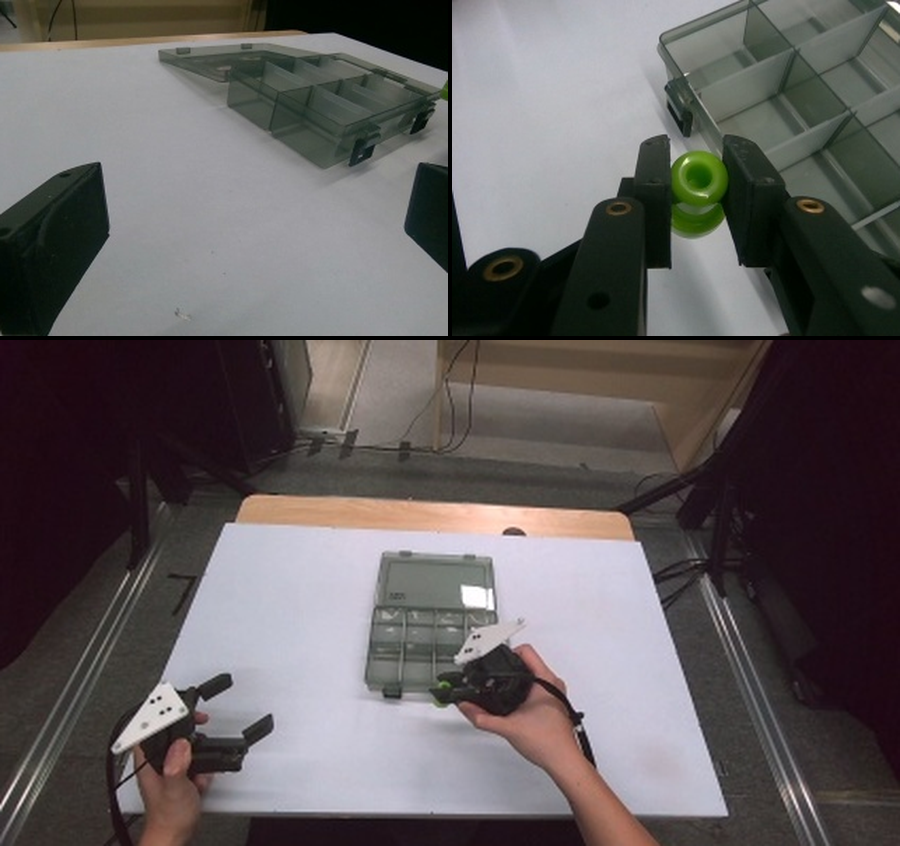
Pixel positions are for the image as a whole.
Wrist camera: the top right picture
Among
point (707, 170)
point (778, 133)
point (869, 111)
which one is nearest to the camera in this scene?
point (707, 170)

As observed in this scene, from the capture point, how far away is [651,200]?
7.9 centimetres

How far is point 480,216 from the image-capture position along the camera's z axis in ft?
0.64

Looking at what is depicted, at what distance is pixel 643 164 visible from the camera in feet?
0.29

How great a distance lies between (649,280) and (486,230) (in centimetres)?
11.0

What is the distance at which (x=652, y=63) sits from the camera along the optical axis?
23.0 cm

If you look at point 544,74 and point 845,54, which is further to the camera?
point 544,74

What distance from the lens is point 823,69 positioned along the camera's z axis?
0.21m

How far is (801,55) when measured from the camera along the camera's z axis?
0.17 m

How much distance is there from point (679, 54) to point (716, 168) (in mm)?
128

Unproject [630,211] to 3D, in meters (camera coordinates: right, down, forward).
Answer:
(-0.011, 0.010, 0.071)

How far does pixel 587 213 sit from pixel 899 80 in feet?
0.73

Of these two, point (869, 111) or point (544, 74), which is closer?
point (869, 111)

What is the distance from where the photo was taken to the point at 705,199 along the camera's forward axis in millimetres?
95

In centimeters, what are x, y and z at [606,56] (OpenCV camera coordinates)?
(-5.4, -8.7, 23.7)

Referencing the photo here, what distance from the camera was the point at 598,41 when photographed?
0.801 ft

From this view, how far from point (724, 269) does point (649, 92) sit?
0.13 metres

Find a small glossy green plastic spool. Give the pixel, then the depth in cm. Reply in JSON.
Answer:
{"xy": [699, 184], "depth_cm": 10.3}
